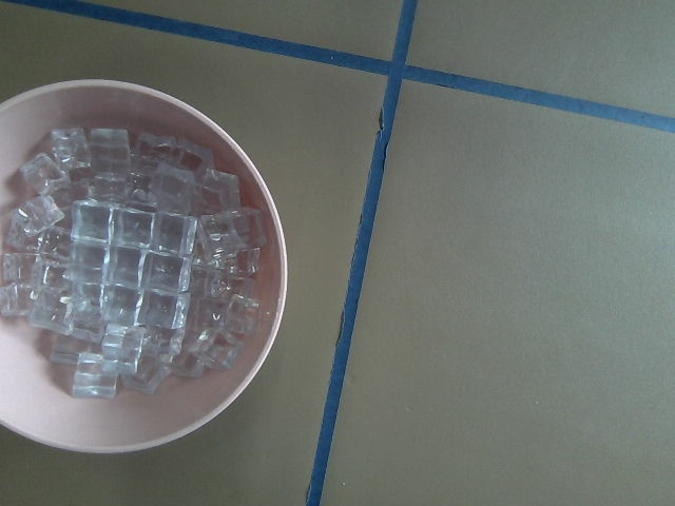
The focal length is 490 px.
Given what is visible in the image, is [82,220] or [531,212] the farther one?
[531,212]

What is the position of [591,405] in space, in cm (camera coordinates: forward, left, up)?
(37.0, -19.2, -11.7)

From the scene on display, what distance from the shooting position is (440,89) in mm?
352

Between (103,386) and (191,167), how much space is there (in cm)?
15.0

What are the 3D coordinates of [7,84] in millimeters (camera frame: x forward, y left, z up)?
(346, 236, 119)

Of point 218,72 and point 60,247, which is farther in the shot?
point 218,72

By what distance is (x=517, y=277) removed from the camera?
362 millimetres

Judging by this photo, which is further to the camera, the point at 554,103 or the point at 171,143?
the point at 554,103

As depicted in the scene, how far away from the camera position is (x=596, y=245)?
1.187 ft

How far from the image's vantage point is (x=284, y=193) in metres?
0.355

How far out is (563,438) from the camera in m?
0.371

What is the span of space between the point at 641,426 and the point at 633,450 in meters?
0.020

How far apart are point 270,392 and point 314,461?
63 millimetres

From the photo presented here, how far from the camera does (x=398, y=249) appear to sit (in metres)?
0.359

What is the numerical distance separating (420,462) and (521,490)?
0.082 m

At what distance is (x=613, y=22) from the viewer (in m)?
0.351

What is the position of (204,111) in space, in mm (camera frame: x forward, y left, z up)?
(350, 97, 101)

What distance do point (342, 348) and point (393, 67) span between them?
0.682ft

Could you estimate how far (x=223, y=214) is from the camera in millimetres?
305

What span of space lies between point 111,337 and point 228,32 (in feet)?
0.737

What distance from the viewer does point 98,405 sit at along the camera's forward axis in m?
0.303
